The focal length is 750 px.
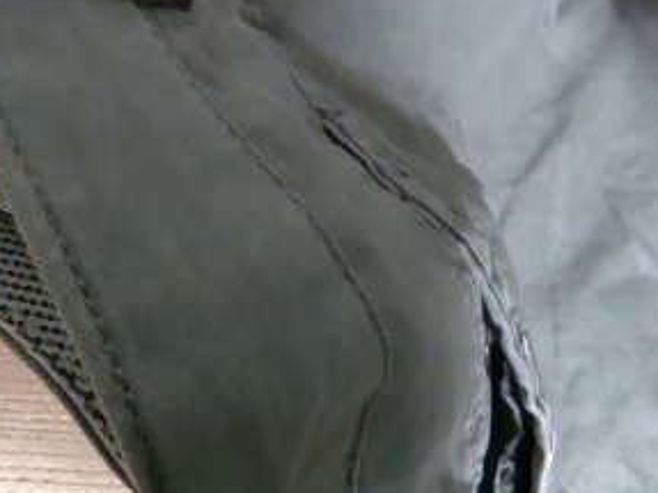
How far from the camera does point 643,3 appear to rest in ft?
0.886

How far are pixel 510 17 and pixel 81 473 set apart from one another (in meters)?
0.208

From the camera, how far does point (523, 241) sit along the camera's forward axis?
256 millimetres

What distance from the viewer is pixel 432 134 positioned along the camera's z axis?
0.829 feet

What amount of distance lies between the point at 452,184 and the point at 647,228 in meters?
0.074

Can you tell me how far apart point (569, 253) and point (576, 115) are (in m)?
0.047

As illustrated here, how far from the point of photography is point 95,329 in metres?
0.096

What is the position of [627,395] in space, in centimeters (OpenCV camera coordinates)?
(10.2, 5.2, 26.8)

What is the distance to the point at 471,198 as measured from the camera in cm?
24.7

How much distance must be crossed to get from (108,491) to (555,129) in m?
0.195

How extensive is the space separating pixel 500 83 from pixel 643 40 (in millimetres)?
52

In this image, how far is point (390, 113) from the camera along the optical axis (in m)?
0.249

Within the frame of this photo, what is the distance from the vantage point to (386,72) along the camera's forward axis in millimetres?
252

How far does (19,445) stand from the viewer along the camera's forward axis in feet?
0.759

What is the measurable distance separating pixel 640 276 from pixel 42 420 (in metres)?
0.208

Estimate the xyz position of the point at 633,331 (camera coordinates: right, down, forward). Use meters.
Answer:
(0.103, 0.030, 0.267)

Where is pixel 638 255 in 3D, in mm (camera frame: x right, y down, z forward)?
(104, 4, 268)

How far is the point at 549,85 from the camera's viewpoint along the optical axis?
26.5cm
